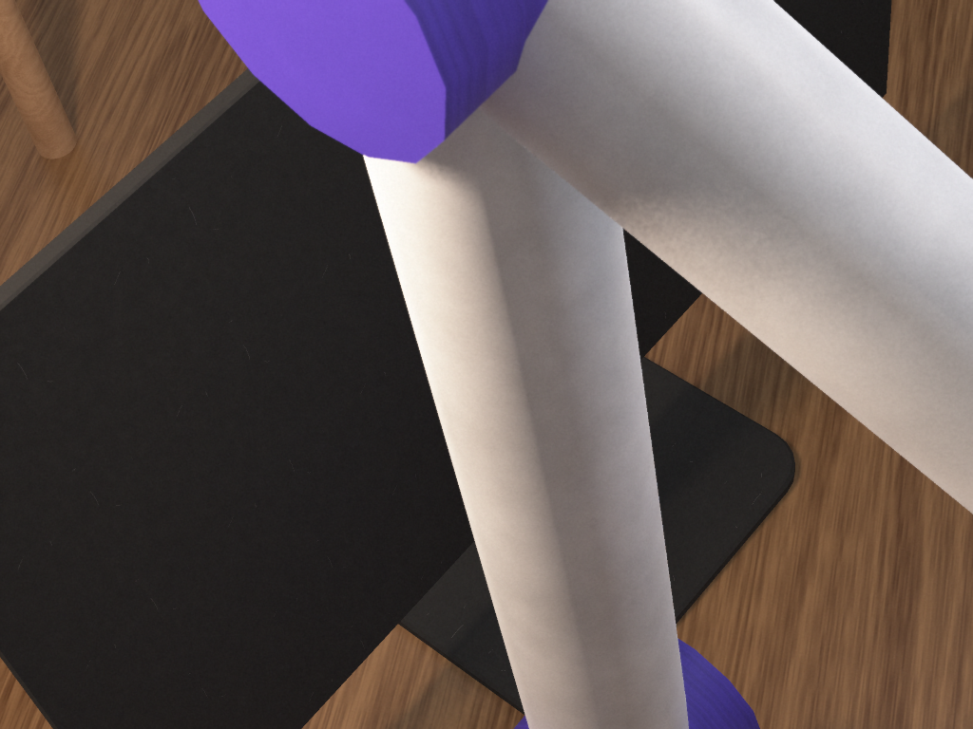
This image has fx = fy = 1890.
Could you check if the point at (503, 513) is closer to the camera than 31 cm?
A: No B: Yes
A
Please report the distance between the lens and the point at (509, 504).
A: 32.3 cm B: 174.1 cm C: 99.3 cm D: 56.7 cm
D
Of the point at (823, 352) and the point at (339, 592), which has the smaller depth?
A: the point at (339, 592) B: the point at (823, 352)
B
